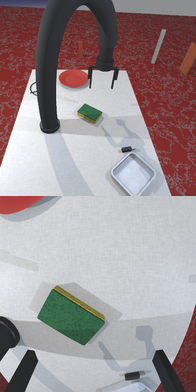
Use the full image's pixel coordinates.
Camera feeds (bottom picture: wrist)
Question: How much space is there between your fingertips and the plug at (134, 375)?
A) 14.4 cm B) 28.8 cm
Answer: B) 28.8 cm

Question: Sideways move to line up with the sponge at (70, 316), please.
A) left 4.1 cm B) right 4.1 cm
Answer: A) left 4.1 cm

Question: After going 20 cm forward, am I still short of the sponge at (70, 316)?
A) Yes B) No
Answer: B) No

